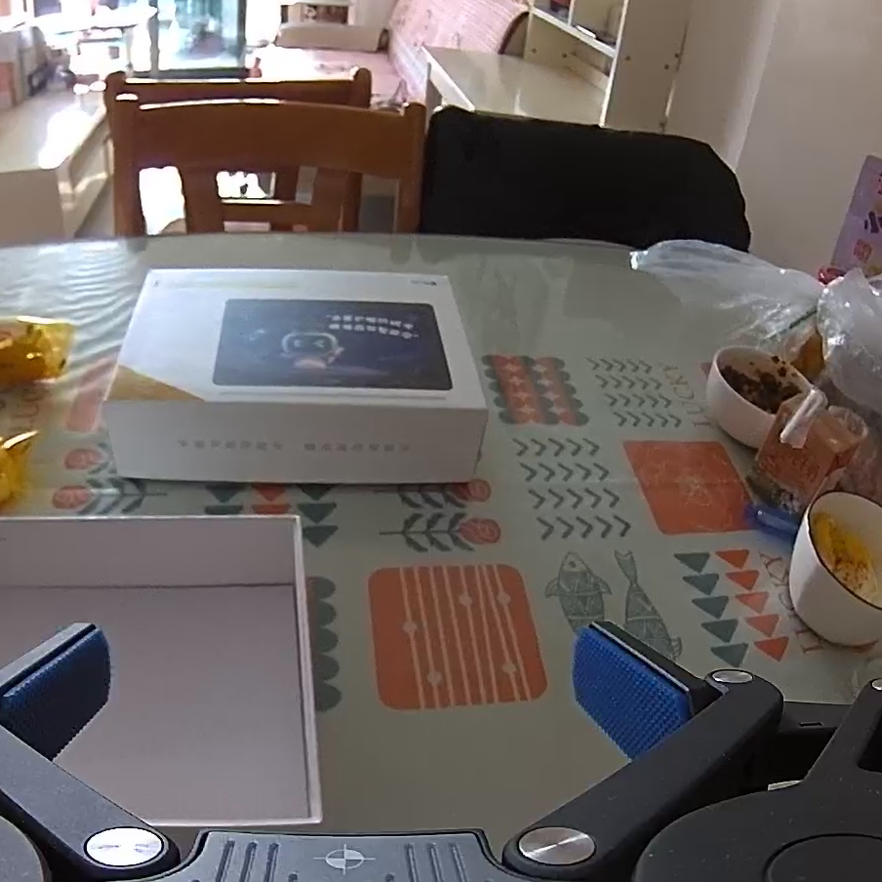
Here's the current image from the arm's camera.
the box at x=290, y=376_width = 24.4 centimeters.
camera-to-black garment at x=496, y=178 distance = 84.8 centimeters.
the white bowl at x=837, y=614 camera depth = 39.1 centimeters.
